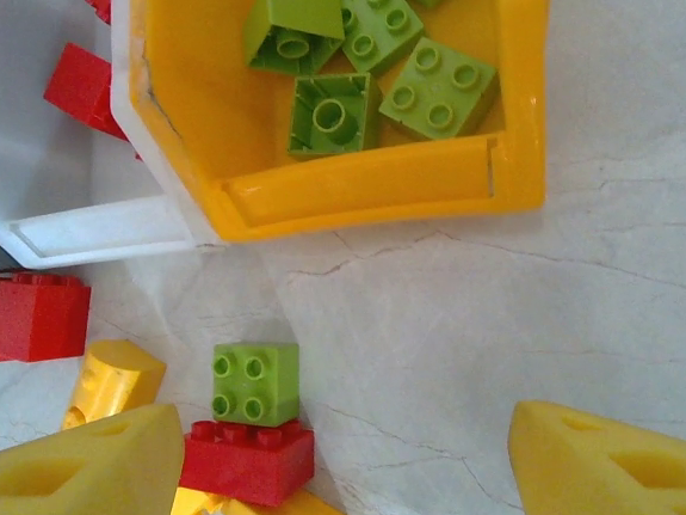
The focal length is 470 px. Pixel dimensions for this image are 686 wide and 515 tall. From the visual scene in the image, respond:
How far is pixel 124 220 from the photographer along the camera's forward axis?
0.642 feet

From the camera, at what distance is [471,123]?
0.171m

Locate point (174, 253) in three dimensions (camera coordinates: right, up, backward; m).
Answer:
(-0.086, 0.002, -0.238)

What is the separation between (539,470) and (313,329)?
132mm

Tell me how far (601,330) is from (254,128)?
154 mm

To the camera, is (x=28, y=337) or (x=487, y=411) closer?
(x=487, y=411)

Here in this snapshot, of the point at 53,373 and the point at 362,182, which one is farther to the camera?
the point at 53,373

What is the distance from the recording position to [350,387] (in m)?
0.196

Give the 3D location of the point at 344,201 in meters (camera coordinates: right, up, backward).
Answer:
(0.000, 0.019, -0.162)

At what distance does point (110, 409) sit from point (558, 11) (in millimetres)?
252

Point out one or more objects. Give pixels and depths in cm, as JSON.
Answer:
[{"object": "rectangular orange-yellow bin", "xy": [366, 189], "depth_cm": 15.7}]

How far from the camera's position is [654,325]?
6.19 inches

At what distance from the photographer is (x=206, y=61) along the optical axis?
0.170 metres

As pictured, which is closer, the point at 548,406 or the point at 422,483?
the point at 548,406

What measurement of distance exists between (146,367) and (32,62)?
16.5cm

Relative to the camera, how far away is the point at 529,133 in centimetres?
12.9

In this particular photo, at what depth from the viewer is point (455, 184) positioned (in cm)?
14.8

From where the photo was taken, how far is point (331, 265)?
20.4 centimetres
